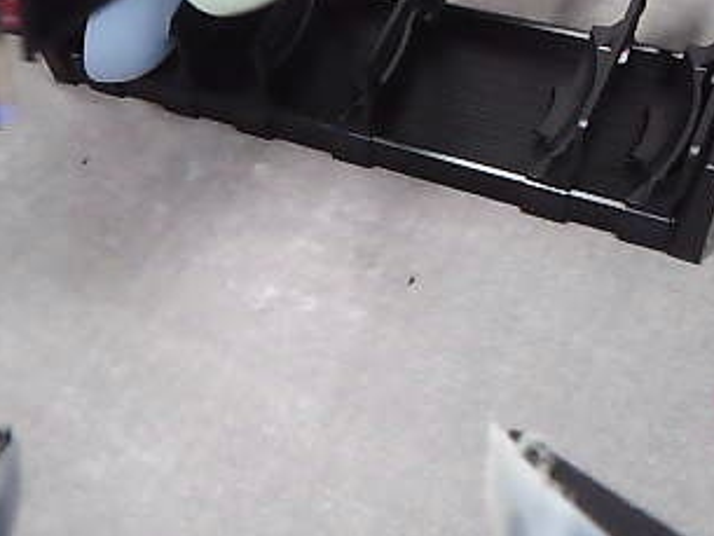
<question>So how far is the surface at (246, 5) from the surface at (59, 385), in centimeters? Digits only.</question>
<answer>22.3</answer>
<question>How much distance separates the camera from the surface at (59, 420), in centimeters? Digits only.</question>
<answer>53.8</answer>
<question>Let me know whether the surface at (59, 385) is farther from the camera than 100 cm.</question>
<answer>no</answer>
<question>Checking: how far is the surface at (509, 272) from my camera right now, in centimeters? Digits only.</question>
<answer>54.7</answer>
<question>Judge whether the surface at (619, 146) lies more than 30 cm away from the camera.</question>
<answer>yes</answer>
<question>Which object lies further away from the lens, the surface at (246, 5) or the surface at (555, 218)?</question>
<answer>surface at (555, 218)</answer>
<question>What distance separates the surface at (544, 356) from the camera, in centimeters? Digits only.</question>
<answer>52.2</answer>
<question>How distant is the surface at (59, 420) from the surface at (619, 146), in centimeters? Digits only.</question>
<answer>32.5</answer>
